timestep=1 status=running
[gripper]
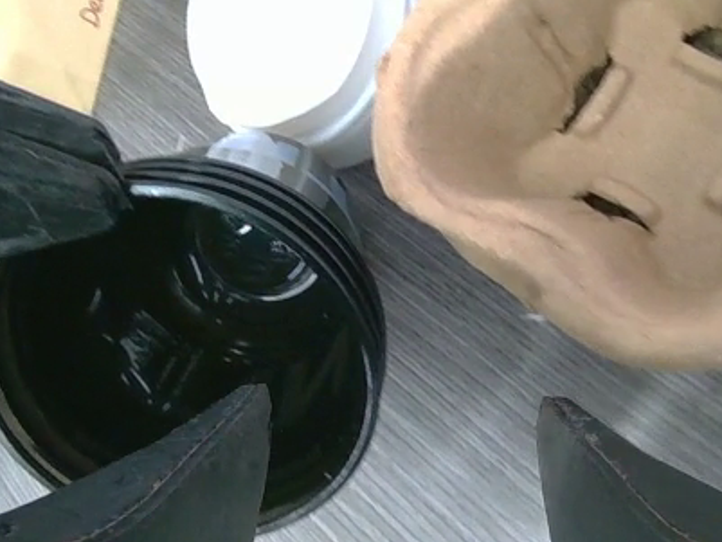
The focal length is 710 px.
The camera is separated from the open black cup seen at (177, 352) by 179 mm.
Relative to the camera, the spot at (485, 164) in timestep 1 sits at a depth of 169 mm.
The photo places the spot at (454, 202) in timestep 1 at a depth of 144 mm.
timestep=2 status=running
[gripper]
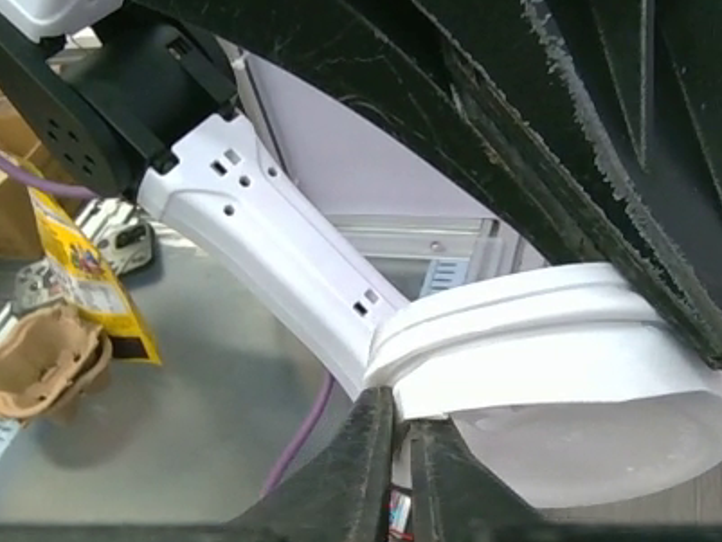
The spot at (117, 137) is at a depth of 356 mm.
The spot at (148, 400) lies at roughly 655 mm from the camera.
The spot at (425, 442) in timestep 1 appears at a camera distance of 227 mm.
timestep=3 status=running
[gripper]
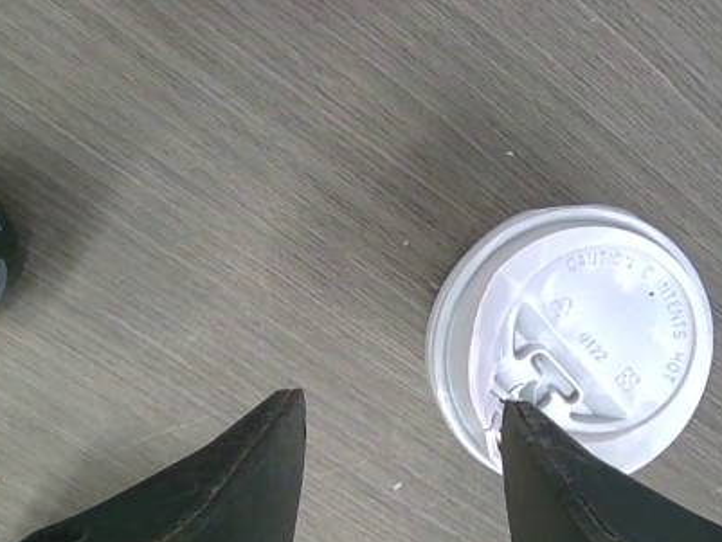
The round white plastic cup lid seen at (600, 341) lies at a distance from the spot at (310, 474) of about 155 mm.
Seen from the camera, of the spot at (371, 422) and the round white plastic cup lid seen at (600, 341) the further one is the spot at (371, 422).
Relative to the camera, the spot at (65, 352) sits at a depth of 297 mm.
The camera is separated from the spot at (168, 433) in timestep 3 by 302 mm.
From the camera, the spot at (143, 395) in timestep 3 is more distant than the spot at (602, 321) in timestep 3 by 96 mm.
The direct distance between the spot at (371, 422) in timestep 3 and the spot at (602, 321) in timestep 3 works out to 132 mm.
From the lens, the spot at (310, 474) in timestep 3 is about 307 mm away.
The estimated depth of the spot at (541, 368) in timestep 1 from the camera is 208 mm.
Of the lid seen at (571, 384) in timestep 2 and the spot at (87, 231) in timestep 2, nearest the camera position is the lid seen at (571, 384) in timestep 2.
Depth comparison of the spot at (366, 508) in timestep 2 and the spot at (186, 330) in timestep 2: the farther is the spot at (186, 330) in timestep 2.
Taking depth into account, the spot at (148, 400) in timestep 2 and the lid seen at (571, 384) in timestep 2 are 596 mm apart.
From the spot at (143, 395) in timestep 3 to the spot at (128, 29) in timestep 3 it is 146 mm.
